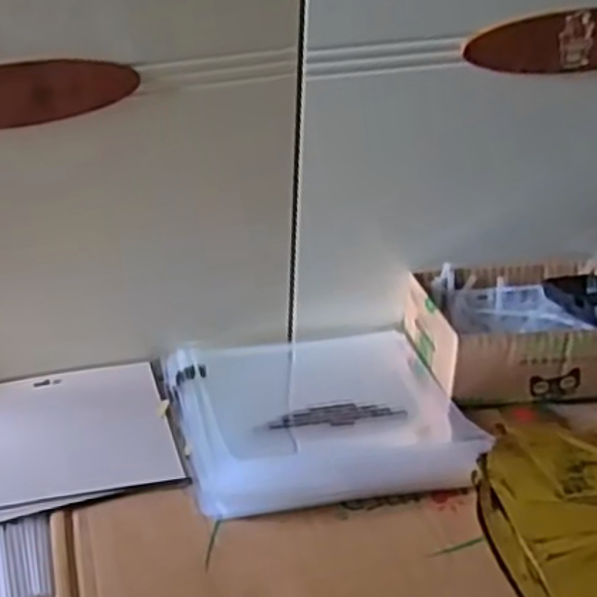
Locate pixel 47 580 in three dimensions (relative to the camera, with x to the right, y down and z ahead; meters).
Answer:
(-0.177, 0.200, 0.555)

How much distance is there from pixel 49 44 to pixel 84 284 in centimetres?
21.8

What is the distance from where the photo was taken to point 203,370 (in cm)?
75.4

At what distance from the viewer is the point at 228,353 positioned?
2.586ft

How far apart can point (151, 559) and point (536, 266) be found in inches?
18.60

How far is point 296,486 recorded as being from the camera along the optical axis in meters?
0.646

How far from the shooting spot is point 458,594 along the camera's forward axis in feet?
1.897

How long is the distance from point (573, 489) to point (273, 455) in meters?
0.226

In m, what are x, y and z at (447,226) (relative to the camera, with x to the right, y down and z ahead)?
(0.156, -0.077, 0.962)

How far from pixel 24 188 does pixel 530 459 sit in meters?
0.473

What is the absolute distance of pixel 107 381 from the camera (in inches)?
29.59

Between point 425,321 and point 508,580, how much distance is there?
254 mm

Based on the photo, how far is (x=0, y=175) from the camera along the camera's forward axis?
2.222ft

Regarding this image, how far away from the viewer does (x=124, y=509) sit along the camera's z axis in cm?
62.0

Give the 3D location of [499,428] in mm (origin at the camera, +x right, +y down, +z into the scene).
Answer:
(163, 111, 739)

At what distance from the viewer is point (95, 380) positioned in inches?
29.59

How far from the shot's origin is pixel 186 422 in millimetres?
692

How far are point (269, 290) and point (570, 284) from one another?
0.279 m
